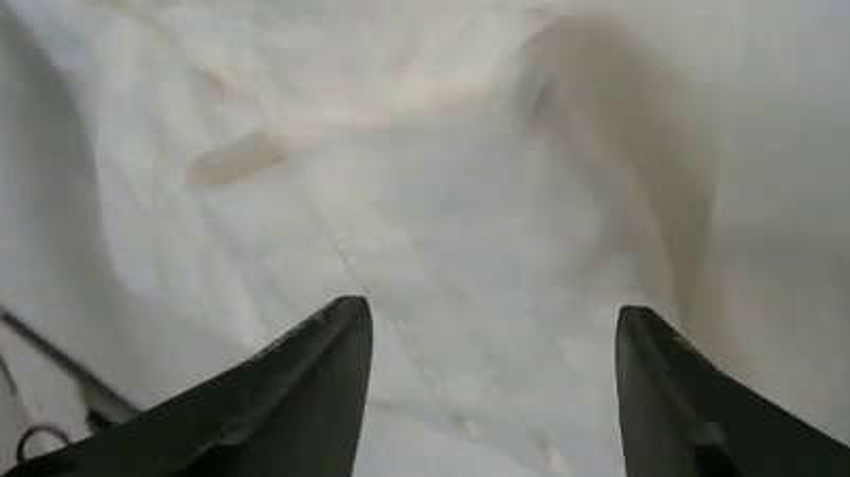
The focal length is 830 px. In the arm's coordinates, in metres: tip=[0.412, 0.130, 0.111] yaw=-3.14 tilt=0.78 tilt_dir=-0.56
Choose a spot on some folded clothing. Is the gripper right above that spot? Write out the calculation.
Folded clothing: pixel (482, 113)
Where the gripper would land: (737, 161)
Error right in the image ≈ -0.068 m
Error up in the image ≈ 0.002 m
Image right, in the arm's axes = (cos(yaw), sin(yaw)) = (cos(-3.14), sin(-3.14)) = (-1.000, -0.002)
Image up, in the arm's axes = (-sin(yaw), cos(yaw)) = (0.002, -1.000)
Move = error right * image right + error up * image up = -0.068 * (-1.000, -0.002) + 0.002 * (0.002, -1.000) = (0.068, -0.002) m
Target = tip + move = (0.412, 0.130) + (0.068, -0.002) = (0.480, 0.128) m
Distance to move = sqrt(0.068^2 + (-0.002)^2) = 0.068 m
Lined up (within 0.02 m)? 0.068 >= 0.02, so no
